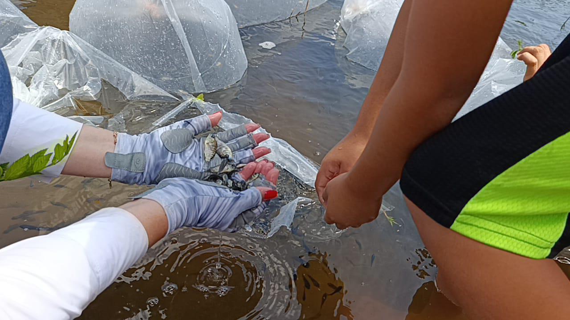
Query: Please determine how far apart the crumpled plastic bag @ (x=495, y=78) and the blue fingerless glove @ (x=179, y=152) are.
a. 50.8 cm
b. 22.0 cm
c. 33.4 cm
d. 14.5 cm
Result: a
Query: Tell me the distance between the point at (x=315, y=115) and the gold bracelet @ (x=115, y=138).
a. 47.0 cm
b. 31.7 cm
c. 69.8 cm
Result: b
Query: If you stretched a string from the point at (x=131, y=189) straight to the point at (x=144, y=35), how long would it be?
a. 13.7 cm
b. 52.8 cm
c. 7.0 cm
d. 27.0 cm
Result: d
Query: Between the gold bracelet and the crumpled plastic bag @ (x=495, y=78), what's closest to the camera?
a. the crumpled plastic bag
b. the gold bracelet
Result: b
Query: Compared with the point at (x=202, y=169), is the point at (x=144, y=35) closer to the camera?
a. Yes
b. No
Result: b
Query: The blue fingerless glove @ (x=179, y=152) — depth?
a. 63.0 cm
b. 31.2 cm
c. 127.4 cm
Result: a
